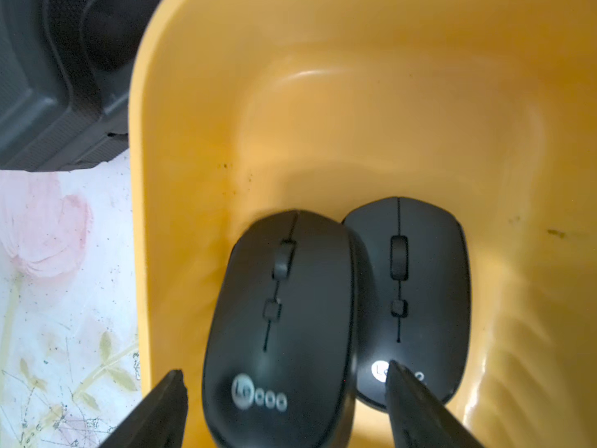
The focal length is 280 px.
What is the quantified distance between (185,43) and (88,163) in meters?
0.117

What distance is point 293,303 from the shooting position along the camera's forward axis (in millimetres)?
105

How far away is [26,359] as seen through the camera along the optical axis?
24.2cm

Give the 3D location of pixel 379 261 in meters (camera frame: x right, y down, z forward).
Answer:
(0.035, 0.015, 0.123)

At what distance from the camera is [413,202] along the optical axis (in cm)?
12.3

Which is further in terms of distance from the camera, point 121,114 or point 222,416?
point 121,114

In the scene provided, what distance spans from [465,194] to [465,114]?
0.104 feet

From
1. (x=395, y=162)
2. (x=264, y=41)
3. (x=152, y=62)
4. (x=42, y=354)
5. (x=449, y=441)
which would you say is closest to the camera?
(x=449, y=441)

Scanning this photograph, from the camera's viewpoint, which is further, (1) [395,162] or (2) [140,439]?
(1) [395,162]

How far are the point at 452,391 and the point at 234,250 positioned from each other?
0.356 ft

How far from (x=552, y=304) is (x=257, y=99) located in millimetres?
152

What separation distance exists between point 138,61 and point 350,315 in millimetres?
110

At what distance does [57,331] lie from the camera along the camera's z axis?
0.224m

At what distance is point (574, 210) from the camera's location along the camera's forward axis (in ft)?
0.347

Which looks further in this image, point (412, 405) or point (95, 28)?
point (95, 28)

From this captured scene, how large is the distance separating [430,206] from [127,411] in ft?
0.873

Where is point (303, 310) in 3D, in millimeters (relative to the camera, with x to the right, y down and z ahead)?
(2, 30, 104)

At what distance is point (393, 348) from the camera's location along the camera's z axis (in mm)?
119

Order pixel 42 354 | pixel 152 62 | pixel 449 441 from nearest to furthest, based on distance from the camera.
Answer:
1. pixel 449 441
2. pixel 152 62
3. pixel 42 354

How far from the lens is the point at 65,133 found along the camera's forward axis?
12.4 centimetres

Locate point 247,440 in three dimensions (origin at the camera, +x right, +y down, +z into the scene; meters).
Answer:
(-0.018, 0.070, 0.093)

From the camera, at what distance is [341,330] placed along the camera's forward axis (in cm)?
10.1

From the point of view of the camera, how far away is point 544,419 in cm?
11.1
